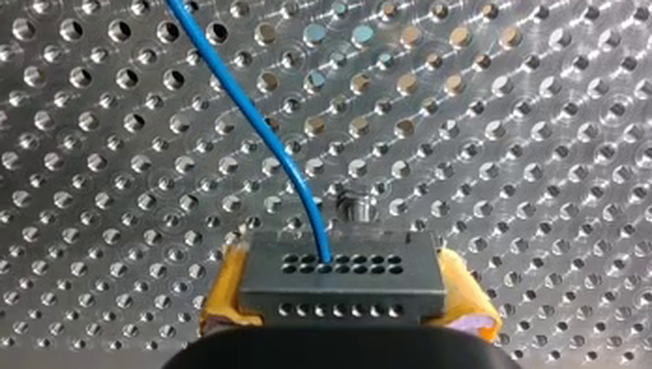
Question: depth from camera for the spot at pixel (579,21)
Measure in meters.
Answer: about 0.23 m

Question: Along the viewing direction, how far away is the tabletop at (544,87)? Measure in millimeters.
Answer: about 242 mm

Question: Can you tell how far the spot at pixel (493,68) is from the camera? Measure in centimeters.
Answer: about 24 cm

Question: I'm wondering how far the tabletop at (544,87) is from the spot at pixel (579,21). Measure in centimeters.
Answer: about 3 cm

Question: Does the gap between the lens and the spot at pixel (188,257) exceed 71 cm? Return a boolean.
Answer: false

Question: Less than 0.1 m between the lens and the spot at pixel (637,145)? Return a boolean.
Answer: false

